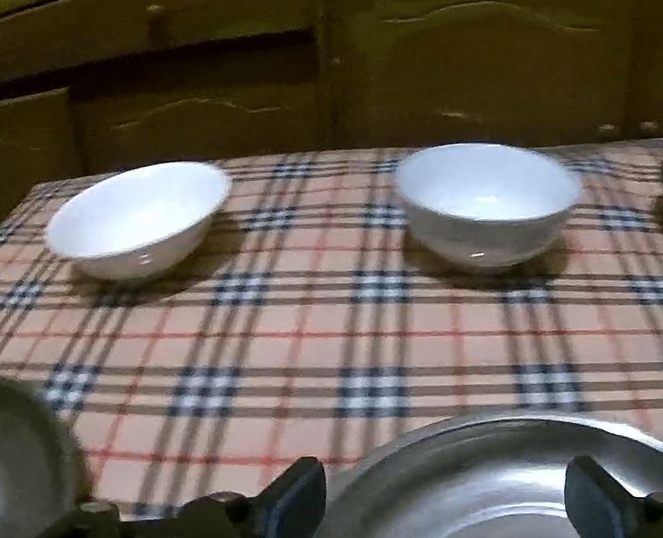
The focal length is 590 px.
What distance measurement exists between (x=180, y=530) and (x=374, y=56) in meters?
0.614

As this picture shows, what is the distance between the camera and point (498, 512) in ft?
0.723

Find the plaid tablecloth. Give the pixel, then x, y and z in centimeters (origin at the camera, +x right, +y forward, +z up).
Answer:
(371, 341), at (2.2, 32.8, -4.0)

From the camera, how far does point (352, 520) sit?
0.704 feet

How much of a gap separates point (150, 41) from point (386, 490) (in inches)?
23.57

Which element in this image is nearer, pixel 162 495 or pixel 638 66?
pixel 162 495

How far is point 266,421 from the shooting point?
0.287 metres

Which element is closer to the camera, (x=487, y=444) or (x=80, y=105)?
(x=487, y=444)

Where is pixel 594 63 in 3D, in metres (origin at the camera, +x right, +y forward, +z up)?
(0.282, 0.586, 0.240)

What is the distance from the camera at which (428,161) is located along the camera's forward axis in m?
0.392

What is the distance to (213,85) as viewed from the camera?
2.239ft

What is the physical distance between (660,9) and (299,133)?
1.452ft

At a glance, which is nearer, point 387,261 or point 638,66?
point 387,261

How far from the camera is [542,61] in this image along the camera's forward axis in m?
0.597

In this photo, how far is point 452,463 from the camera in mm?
232

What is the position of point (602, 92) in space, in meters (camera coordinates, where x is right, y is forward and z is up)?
(0.298, 0.600, 0.210)

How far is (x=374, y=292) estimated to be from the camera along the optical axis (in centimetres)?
36.4

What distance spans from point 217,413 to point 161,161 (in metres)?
0.526
